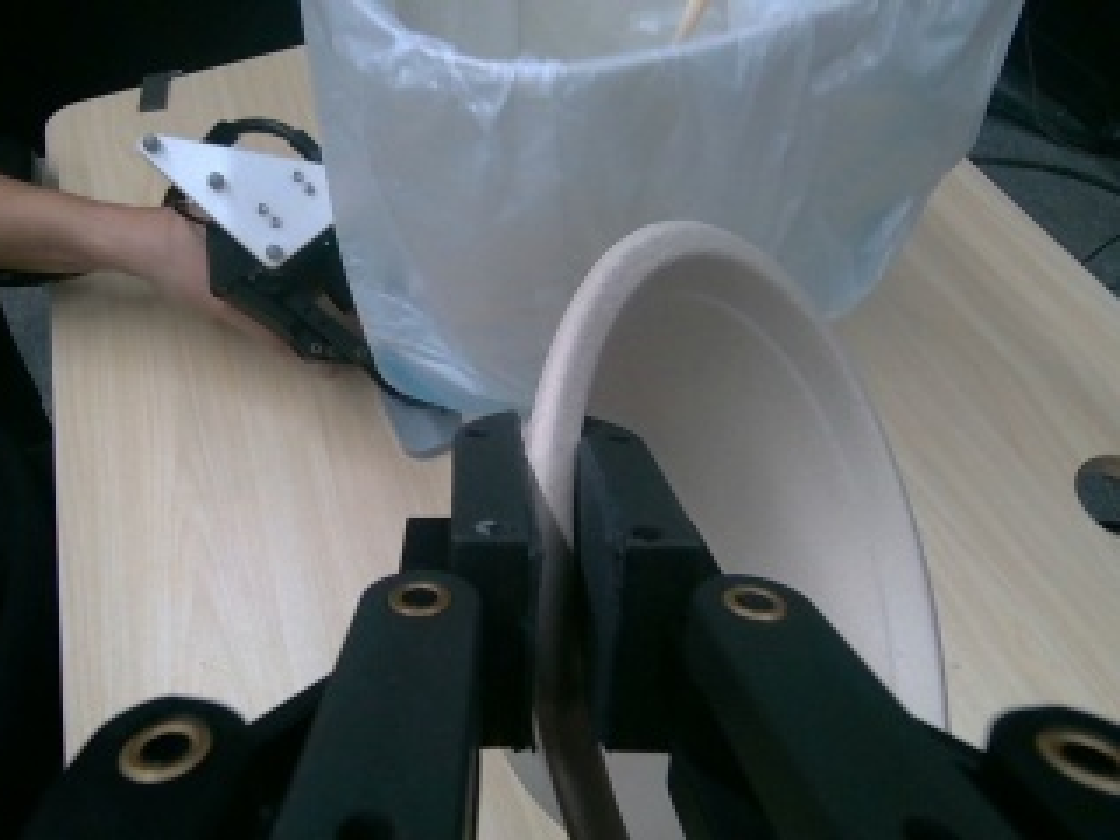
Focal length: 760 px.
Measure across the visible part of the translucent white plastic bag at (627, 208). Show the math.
Physical size ≈ 20.2 cm
Endpoints: (337, 208), (918, 208)
Size in pixels = 918 - 337 = 581 px
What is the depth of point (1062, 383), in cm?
40.7
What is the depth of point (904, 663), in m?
0.19
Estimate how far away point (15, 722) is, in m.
0.40
